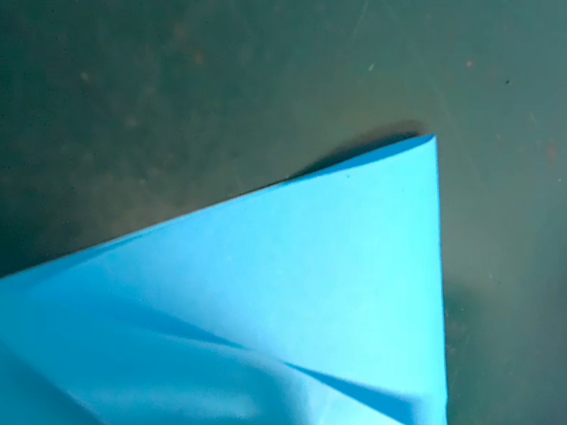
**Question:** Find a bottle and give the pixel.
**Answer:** no bottle in this image

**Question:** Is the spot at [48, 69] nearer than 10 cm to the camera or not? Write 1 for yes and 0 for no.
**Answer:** 1

